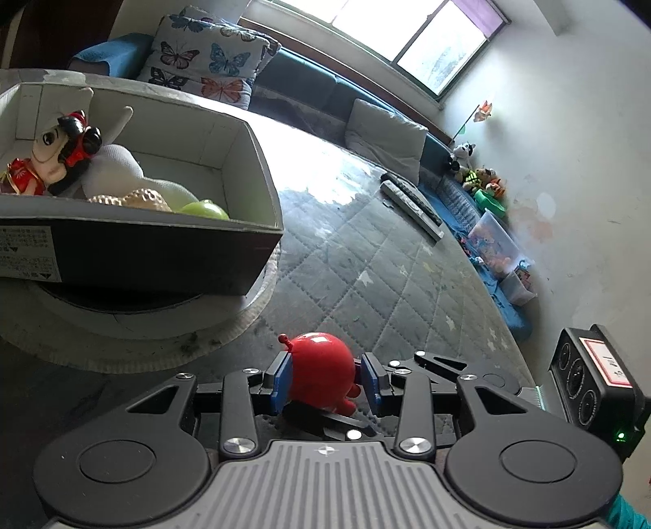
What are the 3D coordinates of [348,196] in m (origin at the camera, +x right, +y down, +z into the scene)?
(0.033, -0.144, 0.468)

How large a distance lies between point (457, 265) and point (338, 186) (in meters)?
0.274

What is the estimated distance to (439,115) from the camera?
2.532 metres

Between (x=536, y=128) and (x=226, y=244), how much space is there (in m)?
2.563

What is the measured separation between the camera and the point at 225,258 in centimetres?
19.0

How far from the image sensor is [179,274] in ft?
0.606

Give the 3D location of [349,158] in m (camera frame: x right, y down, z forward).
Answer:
(0.045, -0.275, 0.606)

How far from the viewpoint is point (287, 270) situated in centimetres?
28.2

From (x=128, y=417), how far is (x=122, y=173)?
19.8 cm

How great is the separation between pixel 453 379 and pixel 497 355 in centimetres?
28.8

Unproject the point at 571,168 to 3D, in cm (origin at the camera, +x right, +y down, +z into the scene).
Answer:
(169.4, -82.7, 148.8)

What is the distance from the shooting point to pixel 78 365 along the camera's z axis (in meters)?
0.129

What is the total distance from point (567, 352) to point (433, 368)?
0.335 feet

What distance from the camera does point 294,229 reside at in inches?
12.98

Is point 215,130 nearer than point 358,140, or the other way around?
point 215,130

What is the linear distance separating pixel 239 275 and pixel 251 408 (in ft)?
0.476

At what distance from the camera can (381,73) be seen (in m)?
2.112

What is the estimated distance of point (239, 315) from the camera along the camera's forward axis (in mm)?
222

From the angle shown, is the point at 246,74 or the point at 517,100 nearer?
the point at 246,74

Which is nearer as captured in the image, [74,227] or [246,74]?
[74,227]

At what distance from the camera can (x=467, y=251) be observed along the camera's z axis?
66.58 inches

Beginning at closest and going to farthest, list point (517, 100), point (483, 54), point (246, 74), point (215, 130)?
1. point (215, 130)
2. point (246, 74)
3. point (517, 100)
4. point (483, 54)

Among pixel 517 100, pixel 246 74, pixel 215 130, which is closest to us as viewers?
pixel 215 130
